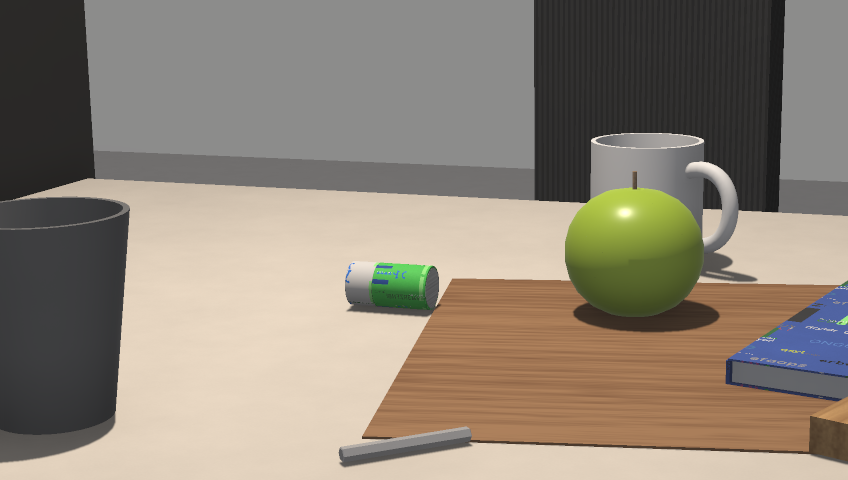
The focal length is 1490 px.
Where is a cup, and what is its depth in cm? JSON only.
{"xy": [60, 312], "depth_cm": 65.5}
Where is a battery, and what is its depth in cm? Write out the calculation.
Position in the image: (392, 285)
Endpoints: (345, 282), (438, 288)
Size in the image = √((438 − 345)² + (288 − 282)²) = 93 px
Real size ≈ 5.4 cm
Distance = focal length × real size / size in the image = 1490 × 5.4 / 93 = 86.5 cm
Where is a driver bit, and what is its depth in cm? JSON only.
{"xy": [404, 444], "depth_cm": 63.4}
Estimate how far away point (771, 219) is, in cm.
112.6
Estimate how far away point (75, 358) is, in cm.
66.5
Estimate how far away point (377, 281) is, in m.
0.87
